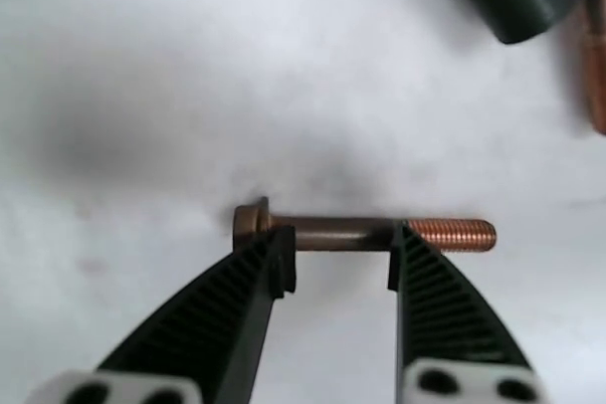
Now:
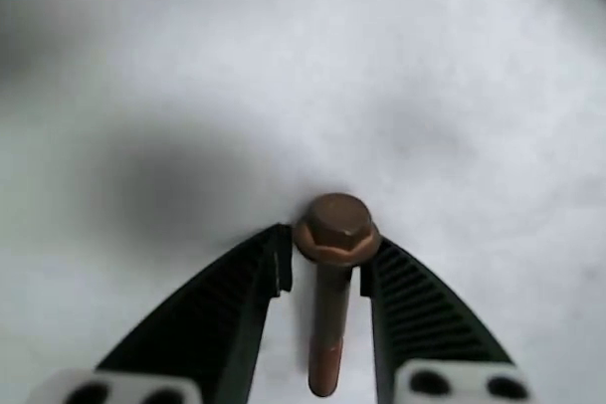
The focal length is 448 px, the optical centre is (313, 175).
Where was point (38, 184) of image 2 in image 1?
out of view
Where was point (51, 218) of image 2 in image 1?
out of view
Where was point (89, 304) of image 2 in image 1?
out of view
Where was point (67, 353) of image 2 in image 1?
out of view
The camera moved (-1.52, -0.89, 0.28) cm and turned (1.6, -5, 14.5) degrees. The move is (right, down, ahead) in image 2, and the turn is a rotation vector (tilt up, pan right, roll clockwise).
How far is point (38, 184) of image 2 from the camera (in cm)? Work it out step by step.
In image 1: out of view, so can't triangulate
Depth ≈ 12.0 cm
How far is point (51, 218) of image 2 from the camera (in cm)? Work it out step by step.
In image 1: out of view, so can't triangulate
Depth ≈ 12.5 cm
